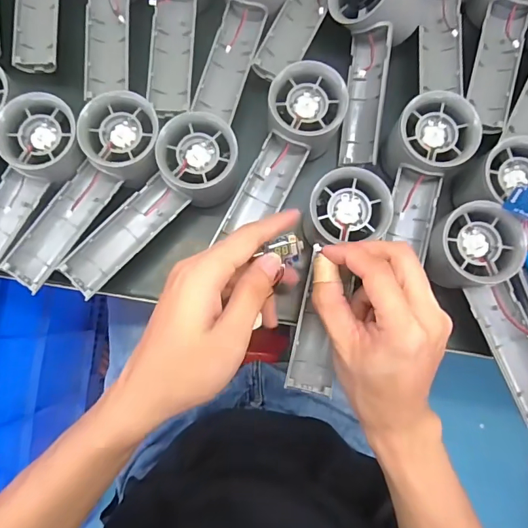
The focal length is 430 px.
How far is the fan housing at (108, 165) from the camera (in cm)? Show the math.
Edges: (138, 94), (33, 293)
Actual size ≈ 16.7 cm
Apparent size = √((138 - 33)² + (293 - 94)²) = 225 px
Distance = focal length · actual size / apparent size = 430 · 16.7 / 225 = 31.9 cm
